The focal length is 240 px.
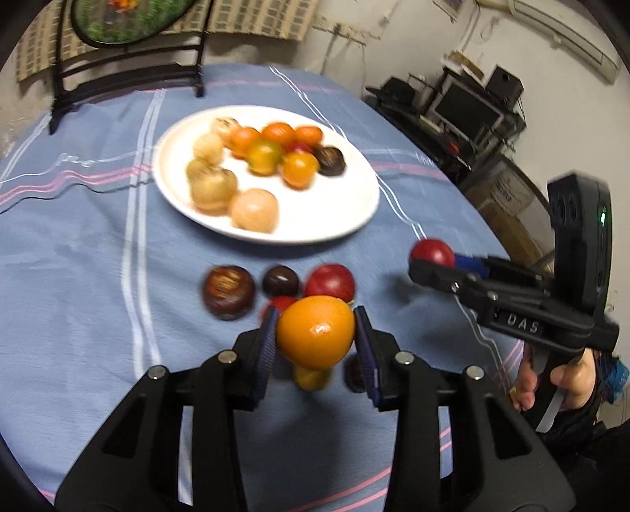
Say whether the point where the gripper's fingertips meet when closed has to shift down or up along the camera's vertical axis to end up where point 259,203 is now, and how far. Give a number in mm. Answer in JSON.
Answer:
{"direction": "up", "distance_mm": 73}

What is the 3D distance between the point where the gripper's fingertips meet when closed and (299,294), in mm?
53

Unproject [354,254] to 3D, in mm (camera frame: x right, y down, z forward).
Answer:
(39, 4, 234)

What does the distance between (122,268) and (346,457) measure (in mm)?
214

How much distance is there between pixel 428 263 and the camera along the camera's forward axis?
0.16m

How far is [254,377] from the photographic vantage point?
6.9cm

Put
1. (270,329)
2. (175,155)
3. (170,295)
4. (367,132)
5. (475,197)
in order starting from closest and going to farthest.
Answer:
(270,329) → (170,295) → (175,155) → (367,132) → (475,197)

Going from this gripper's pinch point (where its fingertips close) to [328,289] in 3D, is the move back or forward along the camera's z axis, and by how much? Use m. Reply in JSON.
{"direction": "forward", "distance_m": 0.033}

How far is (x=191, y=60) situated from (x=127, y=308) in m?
1.15

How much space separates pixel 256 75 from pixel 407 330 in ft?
2.06

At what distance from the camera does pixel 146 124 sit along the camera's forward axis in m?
0.27

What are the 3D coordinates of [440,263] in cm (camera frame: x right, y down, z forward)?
(8.9, 0.9, 15.5)

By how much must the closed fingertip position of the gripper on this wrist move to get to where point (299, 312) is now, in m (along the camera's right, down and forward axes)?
(-0.006, -0.008, -0.029)

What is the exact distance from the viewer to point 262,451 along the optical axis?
0.360 ft

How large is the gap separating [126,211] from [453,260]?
29.8cm

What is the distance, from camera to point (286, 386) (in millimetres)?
144

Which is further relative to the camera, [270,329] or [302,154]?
[302,154]

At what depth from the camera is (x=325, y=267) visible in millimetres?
175

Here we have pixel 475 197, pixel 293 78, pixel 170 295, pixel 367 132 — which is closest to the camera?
pixel 170 295

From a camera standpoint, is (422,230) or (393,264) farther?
(422,230)

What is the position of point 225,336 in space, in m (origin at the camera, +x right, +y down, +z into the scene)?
(-0.062, 0.060, 0.153)

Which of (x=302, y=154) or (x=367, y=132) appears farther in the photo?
(x=367, y=132)

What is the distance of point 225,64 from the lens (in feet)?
1.67

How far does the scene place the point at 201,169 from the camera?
20.7cm

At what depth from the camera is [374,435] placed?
0.432 feet

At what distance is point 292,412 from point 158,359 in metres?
0.10

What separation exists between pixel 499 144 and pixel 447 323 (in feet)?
4.34
